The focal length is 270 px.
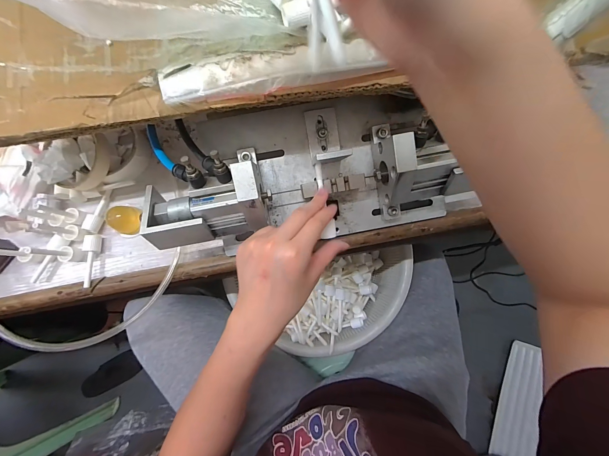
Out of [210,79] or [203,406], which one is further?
[203,406]

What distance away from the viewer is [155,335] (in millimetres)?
375

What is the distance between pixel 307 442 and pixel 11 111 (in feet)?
1.395

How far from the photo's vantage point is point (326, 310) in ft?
1.654

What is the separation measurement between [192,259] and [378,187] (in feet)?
0.826

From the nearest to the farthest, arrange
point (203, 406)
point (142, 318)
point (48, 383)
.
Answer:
point (203, 406) → point (142, 318) → point (48, 383)

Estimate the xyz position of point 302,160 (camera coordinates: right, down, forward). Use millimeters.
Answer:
(-2, -80, 318)

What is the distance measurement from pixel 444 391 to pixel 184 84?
509mm

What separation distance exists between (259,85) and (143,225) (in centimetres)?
17.1

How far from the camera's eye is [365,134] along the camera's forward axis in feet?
1.037

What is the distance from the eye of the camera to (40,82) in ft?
0.778

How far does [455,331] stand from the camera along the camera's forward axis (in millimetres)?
488

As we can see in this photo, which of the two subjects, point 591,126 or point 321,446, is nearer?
point 591,126

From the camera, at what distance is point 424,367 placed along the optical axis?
0.409 m

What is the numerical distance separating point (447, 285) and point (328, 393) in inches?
12.22

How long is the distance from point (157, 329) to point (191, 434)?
157 millimetres

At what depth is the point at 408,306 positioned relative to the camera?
0.495 metres

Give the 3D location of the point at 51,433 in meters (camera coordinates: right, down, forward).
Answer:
(-0.704, 0.572, 0.744)

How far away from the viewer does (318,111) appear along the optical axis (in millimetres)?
306

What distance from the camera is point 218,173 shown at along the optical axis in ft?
0.819

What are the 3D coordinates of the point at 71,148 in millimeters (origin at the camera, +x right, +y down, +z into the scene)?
(-284, -97, 327)

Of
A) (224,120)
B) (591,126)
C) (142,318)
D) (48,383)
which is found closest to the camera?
(591,126)
